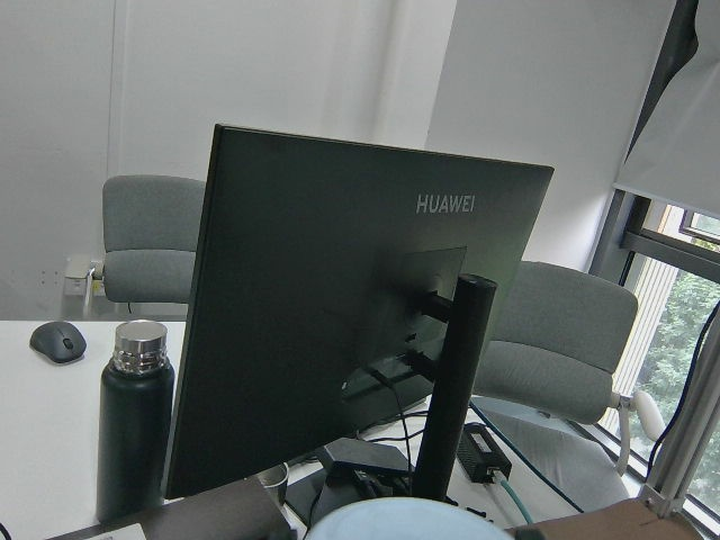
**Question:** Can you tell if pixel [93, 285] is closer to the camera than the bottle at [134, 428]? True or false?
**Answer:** false

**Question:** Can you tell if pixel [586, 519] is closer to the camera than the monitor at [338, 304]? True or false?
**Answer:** false

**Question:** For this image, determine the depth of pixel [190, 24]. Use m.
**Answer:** approximately 1.943 m

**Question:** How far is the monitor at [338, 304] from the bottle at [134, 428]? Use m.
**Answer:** approximately 0.245 m

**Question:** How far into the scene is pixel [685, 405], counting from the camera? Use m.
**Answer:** approximately 0.546 m

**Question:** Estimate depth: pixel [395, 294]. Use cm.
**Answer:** approximately 52.7 cm

